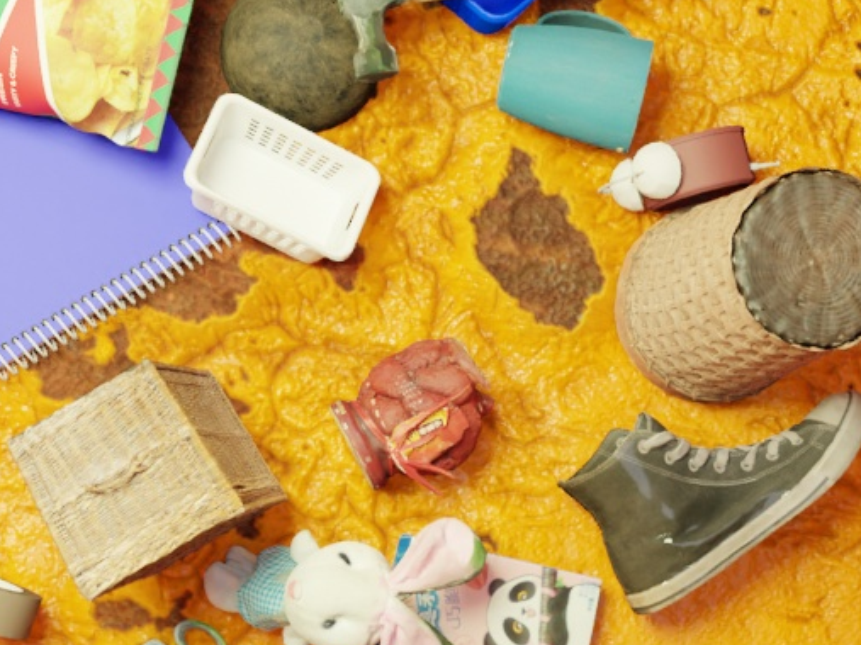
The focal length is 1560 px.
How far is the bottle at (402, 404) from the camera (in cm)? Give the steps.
Opposite edges: (353, 450), (486, 381)
Actual size ≈ 10.7 cm
Apparent size = √((486 − 353)² + (450 − 381)²) = 150 px
Depth = focal length × actual size ÷ apparent size = 1560 × 10.7 ÷ 150 = 111.3 cm
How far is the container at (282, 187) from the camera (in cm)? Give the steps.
Opposite edges: (192, 148), (361, 231)
Actual size ≈ 13.5 cm
Apparent size = √((361 − 192)² + (231 − 148)²) = 188 px
Depth = focal length × actual size ÷ apparent size = 1560 × 13.5 ÷ 188 = 112.0 cm
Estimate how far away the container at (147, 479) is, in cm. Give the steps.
Opposite edges: (46, 523), (240, 417)
Actual size ≈ 14.7 cm
Apparent size = √((240 − 46)² + (523 − 417)²) = 221 px
Depth = focal length × actual size ÷ apparent size = 1560 × 14.7 ÷ 221 = 103.8 cm
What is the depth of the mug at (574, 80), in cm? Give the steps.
Opposite edges: (505, 57), (644, 92)
Actual size ≈ 10.7 cm
Apparent size = √((644 − 505)² + (92 − 57)²) = 143 px
Depth = focal length × actual size ÷ apparent size = 1560 × 10.7 ÷ 143 = 116.7 cm
